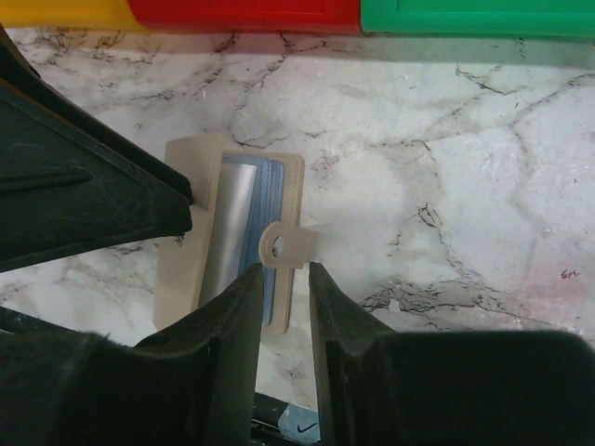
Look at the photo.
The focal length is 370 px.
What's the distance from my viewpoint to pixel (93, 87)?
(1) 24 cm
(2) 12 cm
(1) 24 cm
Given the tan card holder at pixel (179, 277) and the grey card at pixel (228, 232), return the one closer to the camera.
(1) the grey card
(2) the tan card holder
(2) the tan card holder
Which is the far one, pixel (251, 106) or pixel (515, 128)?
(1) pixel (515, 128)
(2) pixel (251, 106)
(2) pixel (251, 106)
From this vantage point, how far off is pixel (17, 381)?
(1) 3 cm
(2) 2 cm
(1) 3 cm
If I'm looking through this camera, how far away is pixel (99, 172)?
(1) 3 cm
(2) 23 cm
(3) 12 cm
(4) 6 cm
(3) 12 cm
